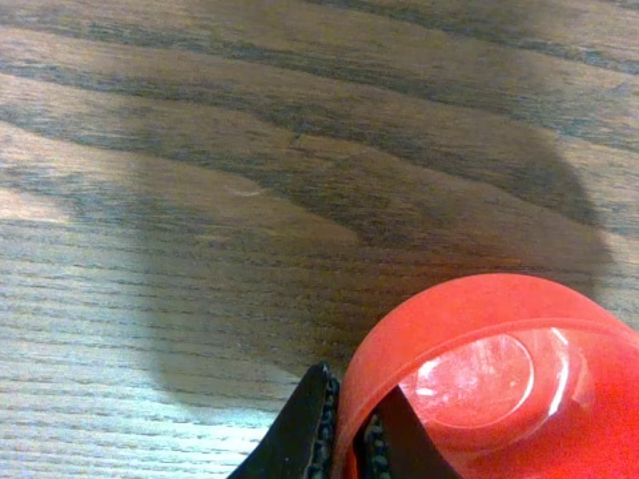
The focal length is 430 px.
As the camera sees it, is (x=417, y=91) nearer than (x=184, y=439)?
Yes

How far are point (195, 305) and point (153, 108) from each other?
0.04 metres

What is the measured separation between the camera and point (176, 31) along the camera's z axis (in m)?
0.09

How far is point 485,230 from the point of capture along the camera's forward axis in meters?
0.09

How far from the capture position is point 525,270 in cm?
9.4

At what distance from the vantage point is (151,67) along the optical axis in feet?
0.28

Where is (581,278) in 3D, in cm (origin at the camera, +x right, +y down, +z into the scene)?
(6.0, 0.9, 9.4)

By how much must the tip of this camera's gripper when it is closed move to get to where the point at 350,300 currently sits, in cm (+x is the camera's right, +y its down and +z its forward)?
(0.1, -2.0, 0.2)

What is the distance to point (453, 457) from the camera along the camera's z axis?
0.340ft

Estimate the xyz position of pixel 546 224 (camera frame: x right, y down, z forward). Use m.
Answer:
(0.050, -0.003, 0.091)

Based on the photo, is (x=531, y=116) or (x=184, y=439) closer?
(x=531, y=116)

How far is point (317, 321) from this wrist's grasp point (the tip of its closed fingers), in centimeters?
1.7

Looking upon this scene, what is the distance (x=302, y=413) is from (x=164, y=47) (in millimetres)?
73

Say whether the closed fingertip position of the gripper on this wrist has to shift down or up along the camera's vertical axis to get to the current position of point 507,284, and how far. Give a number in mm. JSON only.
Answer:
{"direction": "up", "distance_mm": 24}

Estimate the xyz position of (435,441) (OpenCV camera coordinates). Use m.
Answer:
(0.028, 0.049, 0.102)

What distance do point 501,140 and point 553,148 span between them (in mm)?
11

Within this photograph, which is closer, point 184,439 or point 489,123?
point 489,123

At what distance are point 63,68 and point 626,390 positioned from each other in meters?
0.14

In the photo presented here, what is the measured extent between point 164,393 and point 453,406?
2.68 inches

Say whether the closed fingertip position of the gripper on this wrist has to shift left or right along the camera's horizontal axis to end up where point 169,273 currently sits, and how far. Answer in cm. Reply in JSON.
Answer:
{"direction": "left", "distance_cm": 3.9}

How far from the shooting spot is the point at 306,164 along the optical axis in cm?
9.0

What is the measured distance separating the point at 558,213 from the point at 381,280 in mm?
41

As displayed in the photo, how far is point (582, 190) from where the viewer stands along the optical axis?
89mm

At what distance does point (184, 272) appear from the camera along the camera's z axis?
9.6 centimetres

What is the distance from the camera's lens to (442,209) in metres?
0.09
